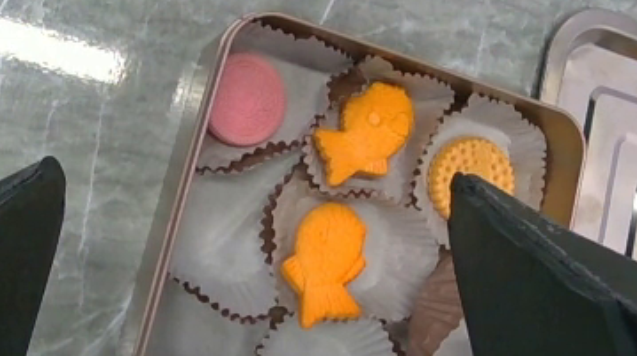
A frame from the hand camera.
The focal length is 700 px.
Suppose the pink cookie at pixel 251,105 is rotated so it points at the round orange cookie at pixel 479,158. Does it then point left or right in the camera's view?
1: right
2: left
1
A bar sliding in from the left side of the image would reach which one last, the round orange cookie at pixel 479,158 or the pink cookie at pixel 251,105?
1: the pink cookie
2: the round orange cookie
2
